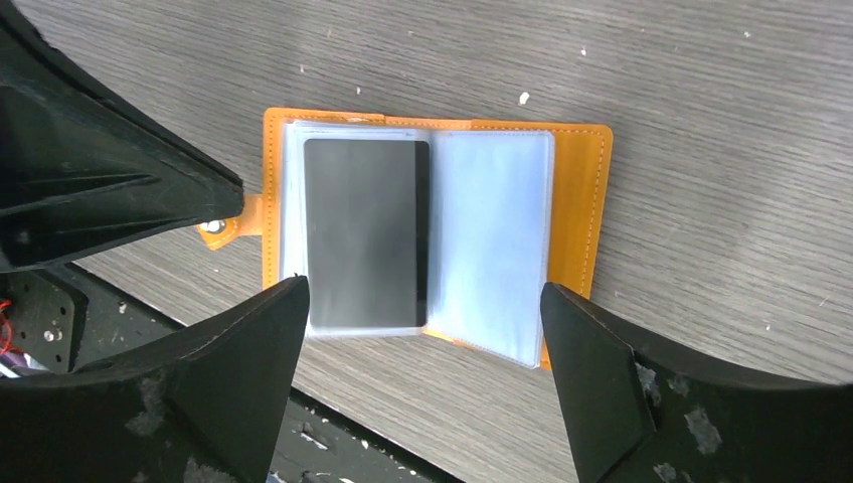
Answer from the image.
the dark card at (365,173) camera depth (inches)	7.3
the dark card at (365,173) side relative to gripper (left/right)	left
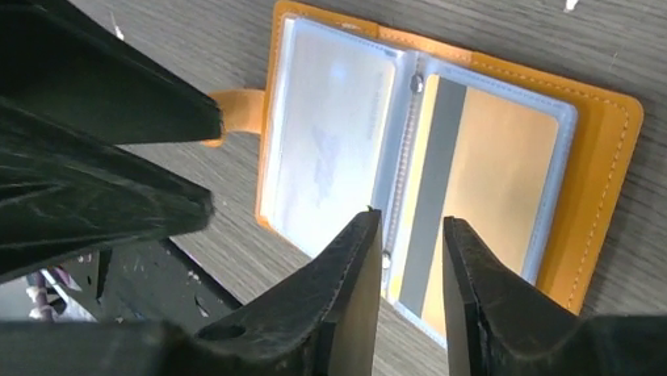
the tan-orange bifold card holder at (412,128) camera depth (inches)	7.8
